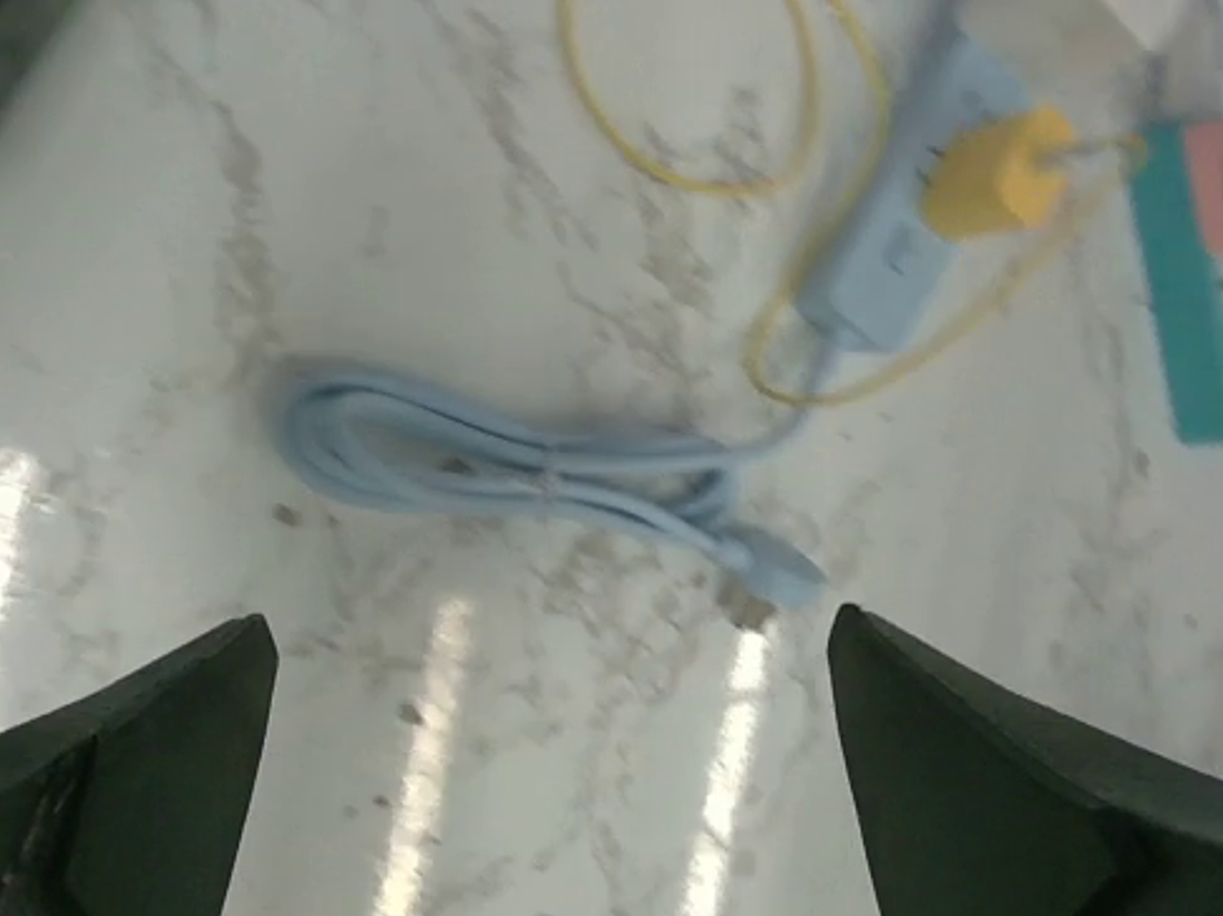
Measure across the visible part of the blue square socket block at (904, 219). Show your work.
Real span ≈ 13.6 cm
Opposite edges: (840, 342), (992, 53)
Span in pixels = √((992 − 840)² + (342 − 53)²) = 327 px
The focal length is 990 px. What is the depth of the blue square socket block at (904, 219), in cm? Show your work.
Distance = focal length × real span ÷ span in pixels = 990 × 13.6 ÷ 327 = 41.2 cm
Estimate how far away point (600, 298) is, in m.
0.376
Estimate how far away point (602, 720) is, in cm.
39.2
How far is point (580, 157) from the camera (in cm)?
36.9
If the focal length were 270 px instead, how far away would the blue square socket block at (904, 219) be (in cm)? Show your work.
Distance = focal length × real span ÷ span in pixels = 270 × 13.6 ÷ 327 = 11.2 cm
